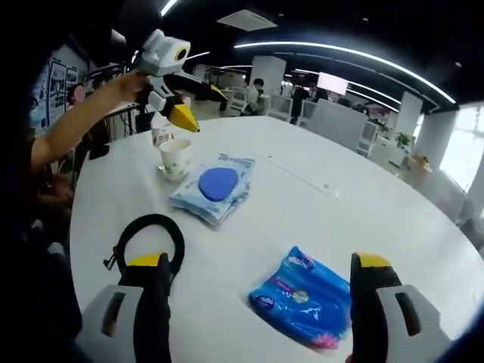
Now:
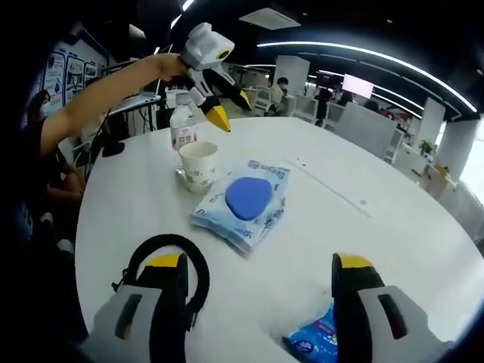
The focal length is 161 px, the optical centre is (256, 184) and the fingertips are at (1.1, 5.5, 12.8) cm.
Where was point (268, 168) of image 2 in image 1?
[236, 159]
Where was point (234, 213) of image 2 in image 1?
[205, 196]
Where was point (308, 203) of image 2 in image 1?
[271, 186]
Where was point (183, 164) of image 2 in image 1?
[162, 159]
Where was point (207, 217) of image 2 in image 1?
[183, 199]
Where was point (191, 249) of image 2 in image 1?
[170, 226]
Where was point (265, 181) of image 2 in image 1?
[233, 170]
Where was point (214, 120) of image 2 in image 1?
[178, 122]
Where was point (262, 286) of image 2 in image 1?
[228, 252]
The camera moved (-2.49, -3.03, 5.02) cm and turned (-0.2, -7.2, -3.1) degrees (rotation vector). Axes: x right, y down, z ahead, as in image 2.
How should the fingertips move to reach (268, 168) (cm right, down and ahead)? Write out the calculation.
In image 1: (236, 159)
Lens distortion: too large to triangulate
Depth ≈ 36.1 cm
Right of the camera ≈ 2.8 cm
Down from the camera ≈ -3.7 cm
Offset = (right, down, depth) − fingertips = (2.8, -3.7, 36.1) − (1.1, 5.5, 12.8) = (1.7, -9.2, 23.3) cm
Between the fingers? no
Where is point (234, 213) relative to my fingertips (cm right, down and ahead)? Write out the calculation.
In image 1: (205, 196)
Lens distortion: small
Without the rotation = (205, 196) rotated by (0.2, 7.2, 3.1) degrees = (226, 193)
Disparity in y = 193 − 213 = -20 px
Pixels from centre = 193 − 184 = 9 px
Depth = (focal length × move down − pixels from centre × move ahead) ÷ disparity = (161 × (-3.03) − 9 × 5.02) ÷ (-20) = (-487.83 − 45.18) ÷ (-20) = -533.01 ÷ (-20) = 26.7 cm
Right of the camera ≈ -3.8 cm
Down from the camera ≈ 4.9 cm
Offset = (right, down, depth) − fingertips = (-3.8, 4.9, 26.7) − (1.1, 5.5, 12.8) = (-4.9, -0.6, 13.9) cm
Between the fingers? no
